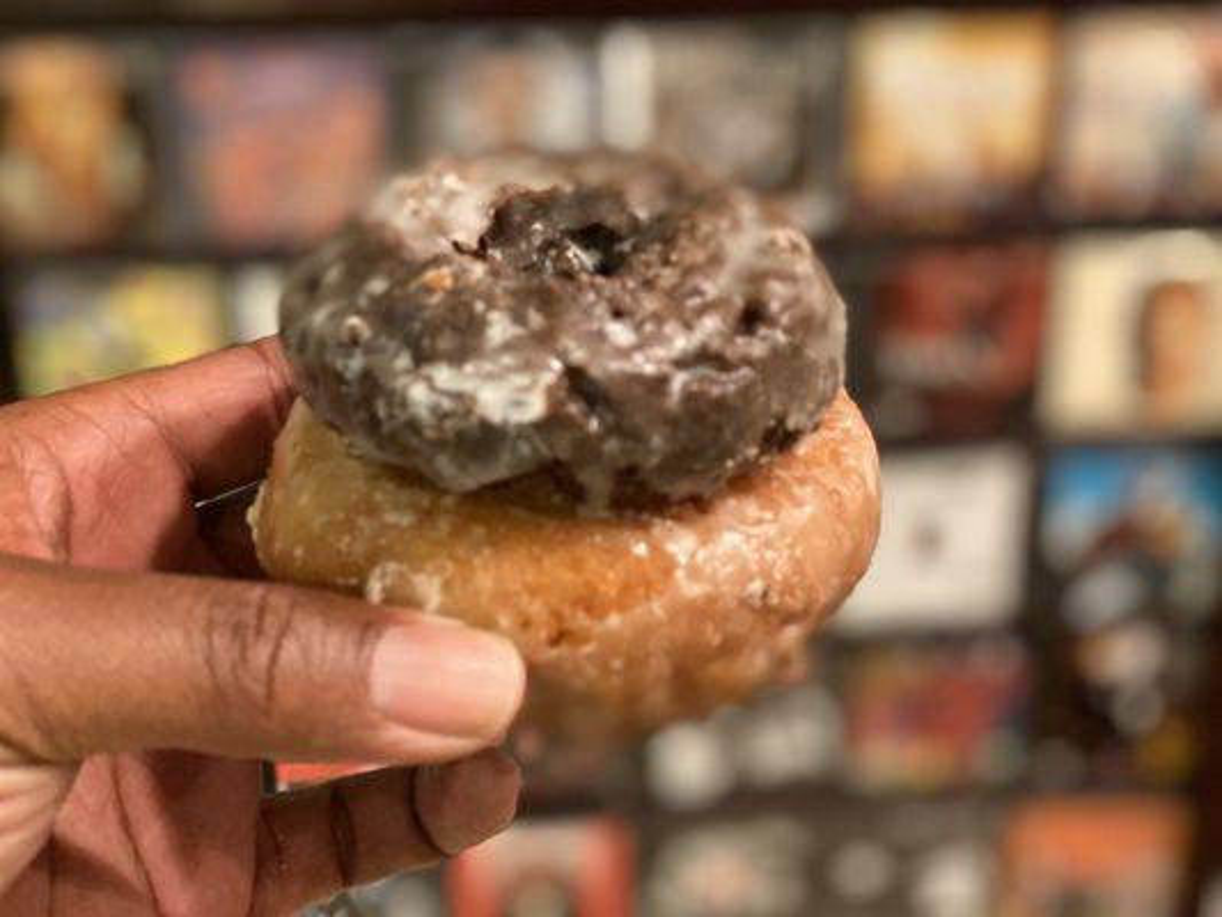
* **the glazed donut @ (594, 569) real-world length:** 83 mm.
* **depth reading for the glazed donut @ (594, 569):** 326 mm.
